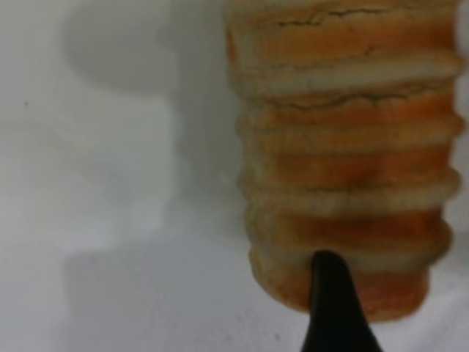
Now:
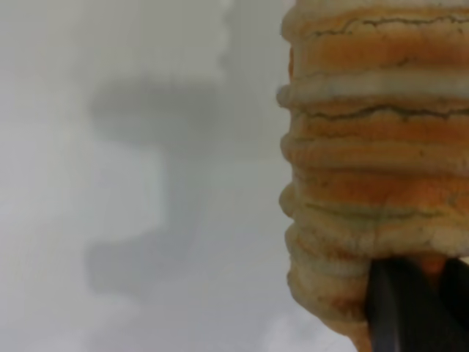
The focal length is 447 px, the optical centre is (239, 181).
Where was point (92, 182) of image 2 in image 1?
out of view
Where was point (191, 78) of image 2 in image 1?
out of view
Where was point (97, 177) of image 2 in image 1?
out of view
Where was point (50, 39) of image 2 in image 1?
out of view
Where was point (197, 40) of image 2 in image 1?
out of view
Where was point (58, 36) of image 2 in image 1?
out of view
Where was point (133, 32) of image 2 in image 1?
out of view
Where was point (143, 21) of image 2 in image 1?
out of view
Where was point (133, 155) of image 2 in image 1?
out of view
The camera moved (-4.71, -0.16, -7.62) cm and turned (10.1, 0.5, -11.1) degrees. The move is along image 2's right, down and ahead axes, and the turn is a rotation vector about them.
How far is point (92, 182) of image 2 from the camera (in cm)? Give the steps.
Match in image 1: out of view, so can't triangulate
Estimated depth ≈ 21.9 cm
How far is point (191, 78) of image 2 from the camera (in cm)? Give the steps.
Match in image 1: out of view, so can't triangulate
Estimated depth ≈ 21.8 cm
